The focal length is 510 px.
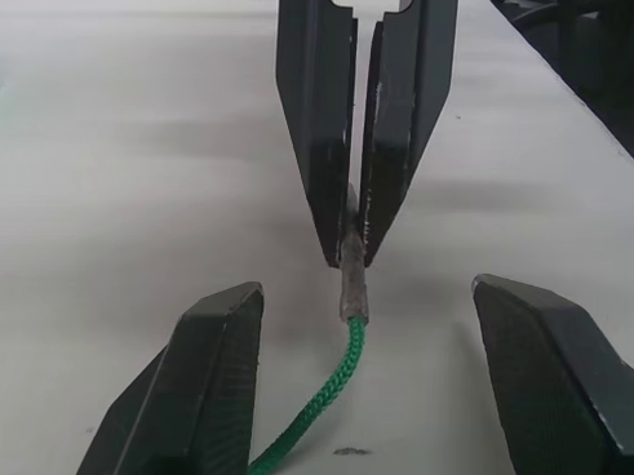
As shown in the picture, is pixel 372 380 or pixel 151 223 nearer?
pixel 372 380

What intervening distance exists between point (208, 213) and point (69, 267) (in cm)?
3.6

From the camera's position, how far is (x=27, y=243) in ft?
0.41

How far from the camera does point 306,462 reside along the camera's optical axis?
0.283 ft

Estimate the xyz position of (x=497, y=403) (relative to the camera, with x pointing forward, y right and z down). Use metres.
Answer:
(0.088, 0.032, 0.029)

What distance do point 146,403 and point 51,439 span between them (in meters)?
0.04

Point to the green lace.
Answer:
(320, 394)

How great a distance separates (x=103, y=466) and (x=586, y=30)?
96.0cm

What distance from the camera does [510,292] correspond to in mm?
82

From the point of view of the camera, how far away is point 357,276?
100mm

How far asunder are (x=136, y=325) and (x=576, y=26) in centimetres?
90.9

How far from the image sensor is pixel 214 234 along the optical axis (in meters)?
0.13

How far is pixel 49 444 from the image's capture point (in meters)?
0.09

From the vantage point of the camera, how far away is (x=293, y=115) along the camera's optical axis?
9.8 centimetres

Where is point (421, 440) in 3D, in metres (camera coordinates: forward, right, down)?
(0.090, 0.019, 0.036)

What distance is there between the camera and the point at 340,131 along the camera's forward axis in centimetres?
9.6

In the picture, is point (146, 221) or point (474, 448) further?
point (146, 221)

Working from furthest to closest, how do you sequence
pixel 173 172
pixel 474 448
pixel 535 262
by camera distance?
pixel 173 172
pixel 535 262
pixel 474 448
